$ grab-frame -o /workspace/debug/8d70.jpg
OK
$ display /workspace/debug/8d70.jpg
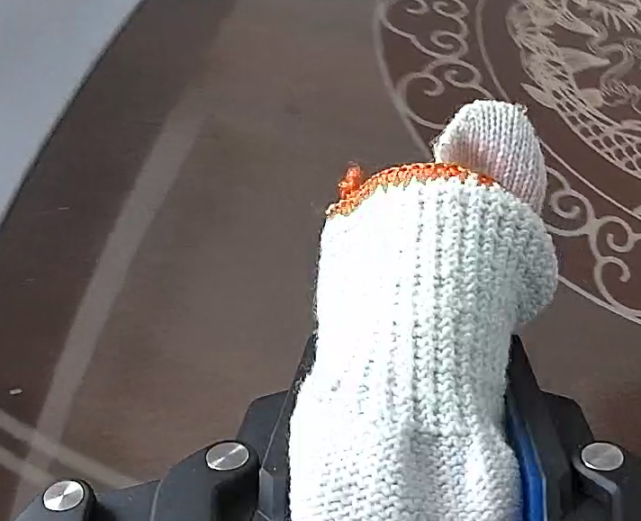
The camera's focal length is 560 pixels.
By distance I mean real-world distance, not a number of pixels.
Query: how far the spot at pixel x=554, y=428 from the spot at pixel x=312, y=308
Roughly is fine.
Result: I get 131 mm.
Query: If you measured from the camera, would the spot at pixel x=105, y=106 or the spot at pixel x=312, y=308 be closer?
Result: The spot at pixel x=312, y=308, I think.
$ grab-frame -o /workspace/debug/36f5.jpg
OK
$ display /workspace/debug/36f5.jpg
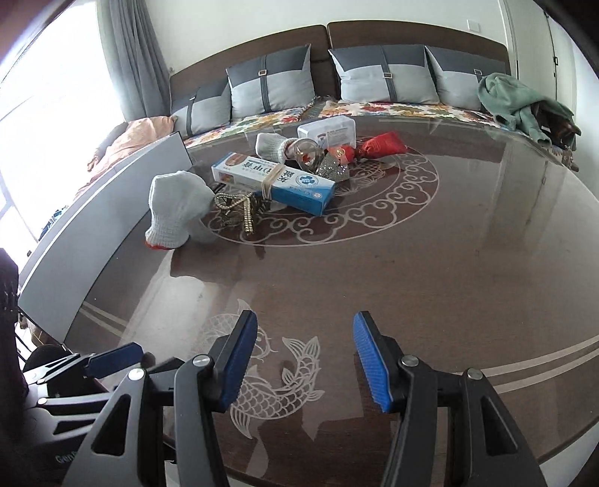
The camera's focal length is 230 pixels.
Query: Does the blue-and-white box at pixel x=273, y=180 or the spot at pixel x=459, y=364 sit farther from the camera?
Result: That's the blue-and-white box at pixel x=273, y=180.
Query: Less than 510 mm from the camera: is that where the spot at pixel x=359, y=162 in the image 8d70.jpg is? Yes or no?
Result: yes
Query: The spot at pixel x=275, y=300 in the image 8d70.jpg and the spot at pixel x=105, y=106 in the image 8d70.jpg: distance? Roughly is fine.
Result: Just about 129 mm.
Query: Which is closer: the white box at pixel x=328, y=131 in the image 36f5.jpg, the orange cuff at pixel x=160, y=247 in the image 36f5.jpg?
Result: The orange cuff.
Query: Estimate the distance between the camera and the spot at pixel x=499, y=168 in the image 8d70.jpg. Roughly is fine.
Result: About 103 mm.
